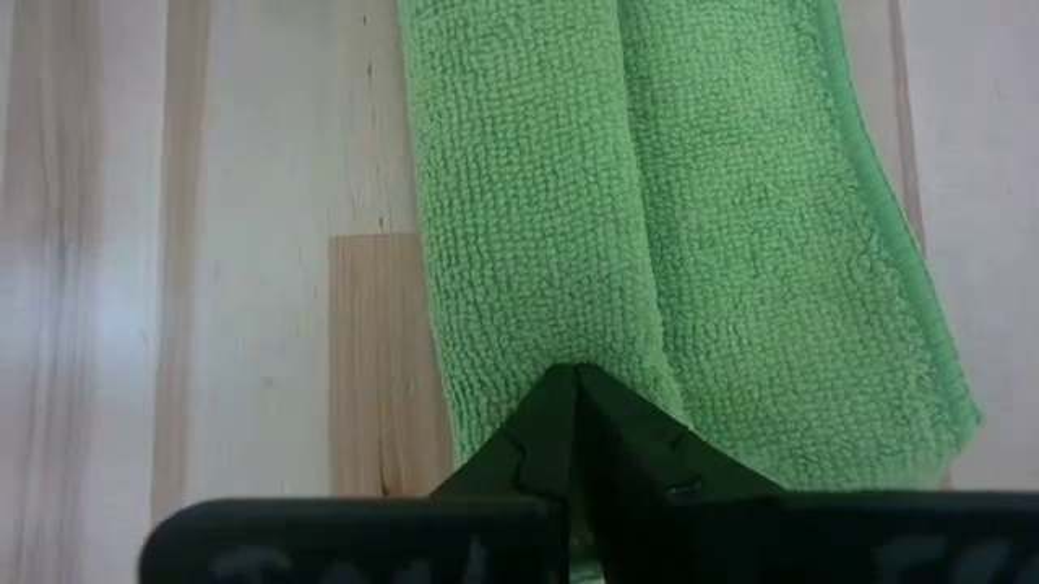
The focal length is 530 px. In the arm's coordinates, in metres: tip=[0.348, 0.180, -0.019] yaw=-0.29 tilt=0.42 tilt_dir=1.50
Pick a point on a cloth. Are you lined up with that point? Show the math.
Cloth: at (552, 284)
Going straight down, the gripper lands at: (572, 384)
Error right in the image ≈ -0.004 m
Error up in the image ≈ 0.021 m
Image right, in the arm's axes = (cos(yaw), sin(yaw)) = (cos(-0.29), sin(-0.29)) = (0.958, -0.286)
Image up, in the arm's axes = (-sin(yaw), cos(yaw)) = (0.286, 0.958)
Move = error right × image right + error up × image up = -0.004 × (0.958, -0.286) + 0.021 × (0.286, 0.958) = (0.002, 0.021) m
Goal = tip + move = (0.348, 0.180) + (0.002, 0.021) = (0.350, 0.201) m
Distance to move = √(0.002² + 0.021²) = 0.021 m
Lined up (within 0.02 m)? 0.021 ≥ 0.02, so no
